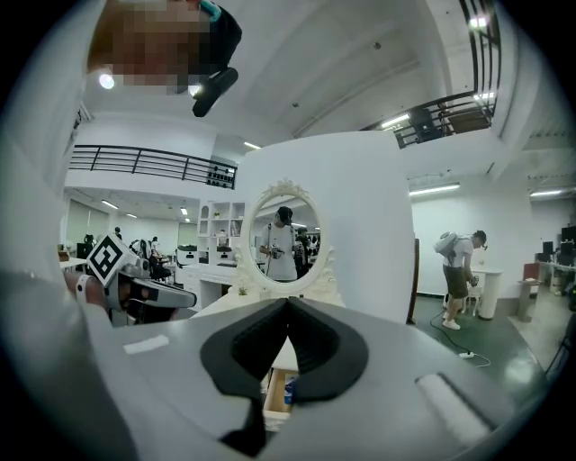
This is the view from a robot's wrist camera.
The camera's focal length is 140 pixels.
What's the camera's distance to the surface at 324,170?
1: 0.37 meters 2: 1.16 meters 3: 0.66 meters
2
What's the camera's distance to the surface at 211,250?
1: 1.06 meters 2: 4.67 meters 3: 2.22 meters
3
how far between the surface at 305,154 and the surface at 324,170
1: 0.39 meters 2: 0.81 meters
1
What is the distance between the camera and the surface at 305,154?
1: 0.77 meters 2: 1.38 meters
2
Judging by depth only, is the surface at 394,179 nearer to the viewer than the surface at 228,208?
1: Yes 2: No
1
